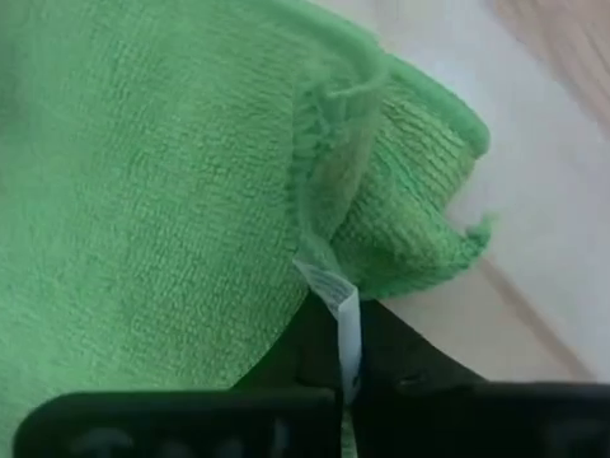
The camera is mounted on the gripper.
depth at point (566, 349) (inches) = 4.0
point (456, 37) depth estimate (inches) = 4.0
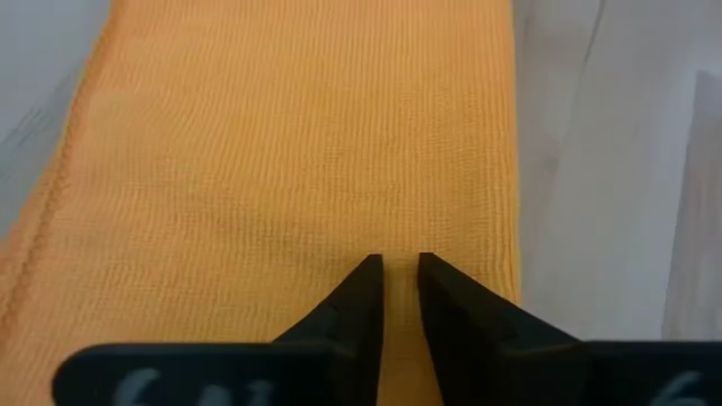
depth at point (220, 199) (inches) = 4.5
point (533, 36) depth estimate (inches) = 5.8
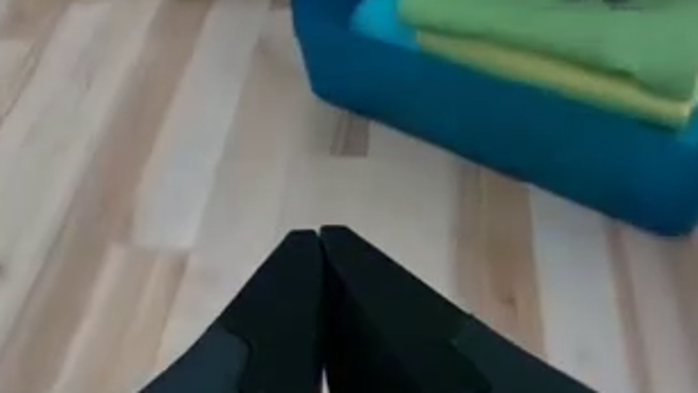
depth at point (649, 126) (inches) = 15.4
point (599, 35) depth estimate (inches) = 14.9
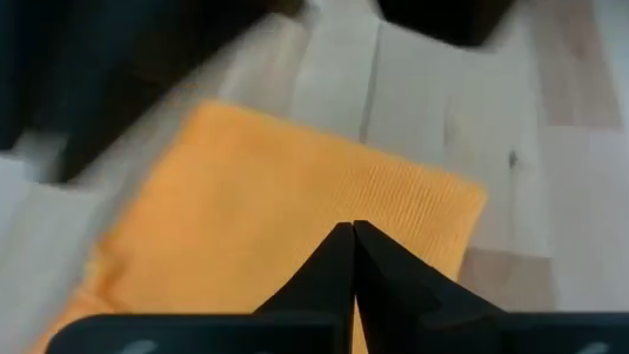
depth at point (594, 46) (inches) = 8.7
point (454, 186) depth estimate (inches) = 7.1
